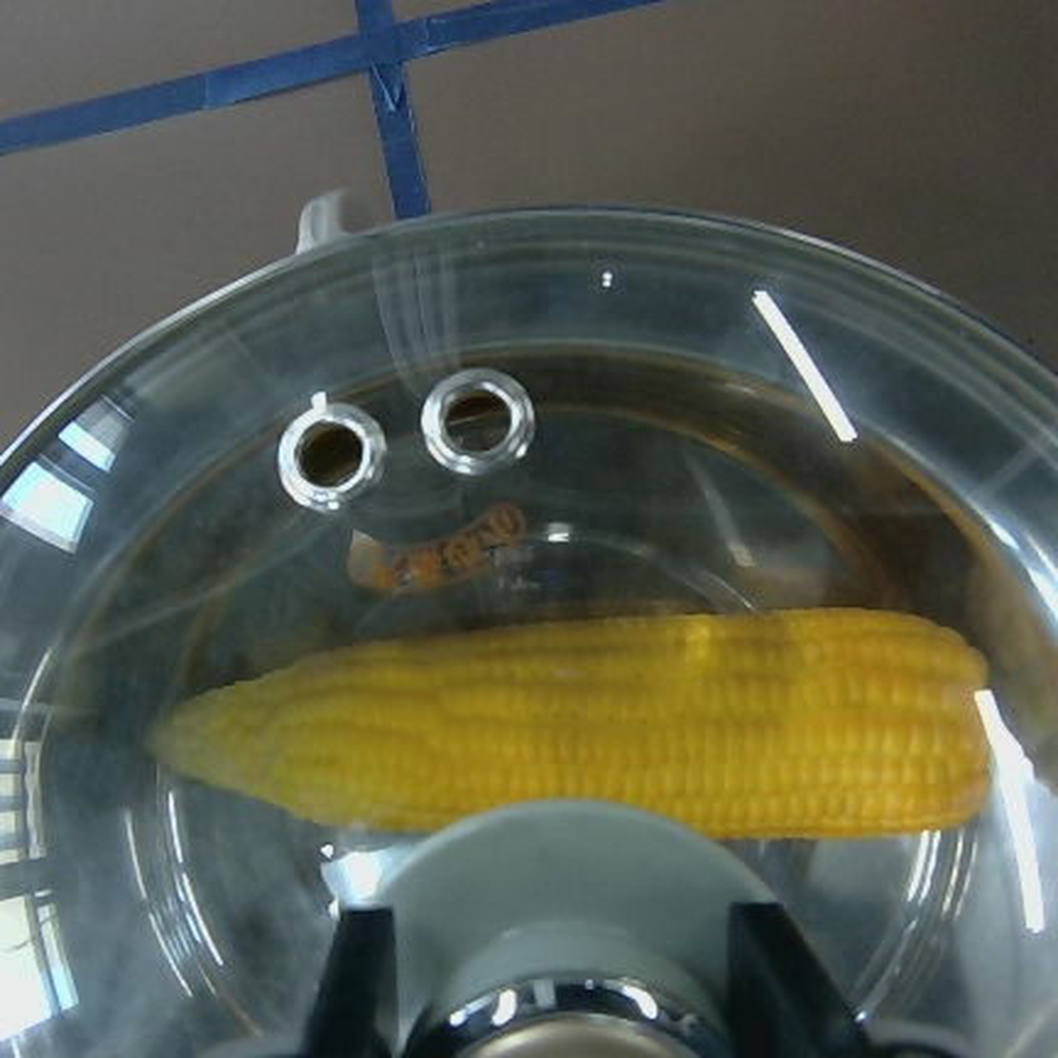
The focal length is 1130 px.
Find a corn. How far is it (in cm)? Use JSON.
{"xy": [593, 721], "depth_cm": 22.8}
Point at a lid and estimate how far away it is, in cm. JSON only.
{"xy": [57, 696], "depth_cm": 21.1}
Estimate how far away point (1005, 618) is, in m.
0.213
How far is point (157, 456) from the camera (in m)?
0.200
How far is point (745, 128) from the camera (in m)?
0.306
